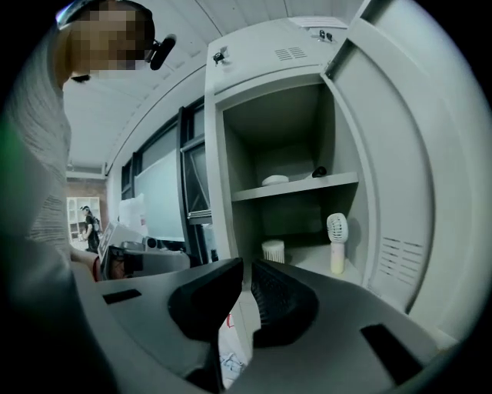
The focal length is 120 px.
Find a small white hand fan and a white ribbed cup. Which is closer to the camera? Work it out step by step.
Small white hand fan: pixel (337, 242), depth ~ 19.6 cm
White ribbed cup: pixel (273, 252), depth ~ 25.2 cm
Comparison: 19.6 < 25.2
Closer: small white hand fan
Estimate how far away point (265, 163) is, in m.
0.586
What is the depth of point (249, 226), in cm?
39.7
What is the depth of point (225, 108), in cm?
23.5
